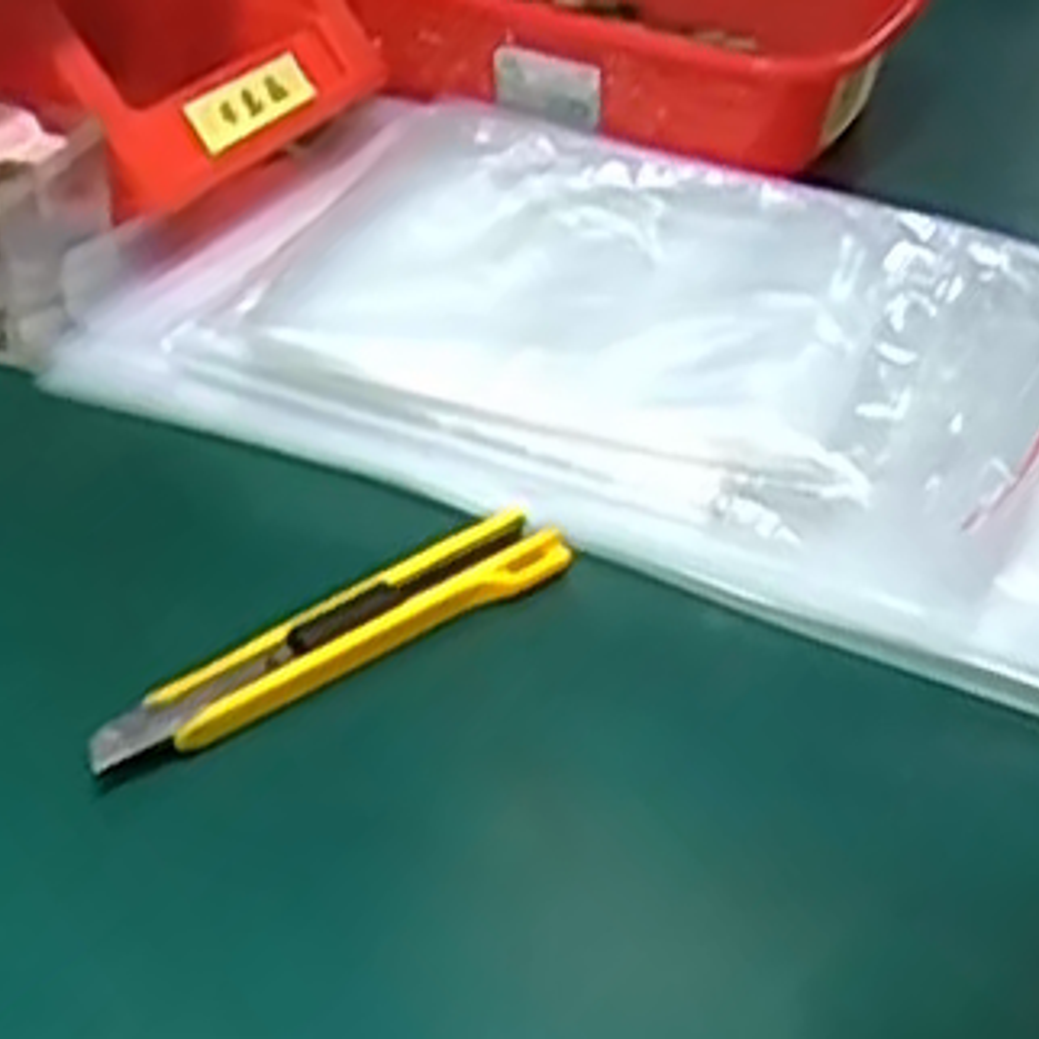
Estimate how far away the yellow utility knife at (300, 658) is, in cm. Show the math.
Edge pixels: (86, 756), (558, 531)
Physical span parallel to the image plane: about 12.3 cm
Span in pixels = sqrt((558 - 86)^2 + (756 - 531)^2) = 523 px
Focal length: about 1930 px
Depth = focal length * physical span / span in pixels = 1930 * 12.3 / 523 = 45.4 cm
